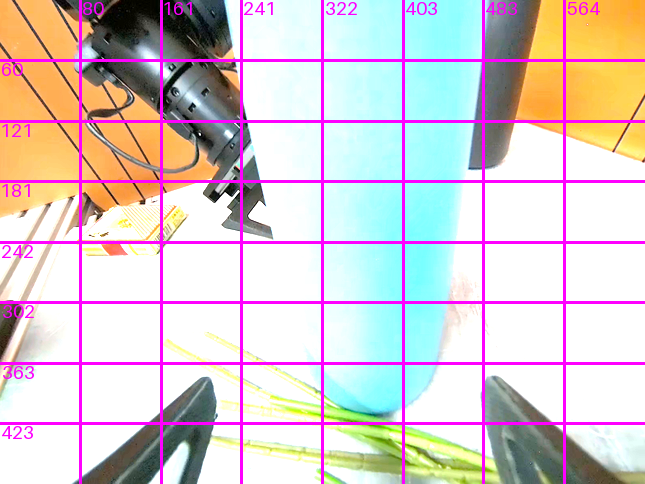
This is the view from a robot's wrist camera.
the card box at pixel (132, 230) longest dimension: 4.0 inches.
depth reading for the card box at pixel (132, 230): 12.4 inches.
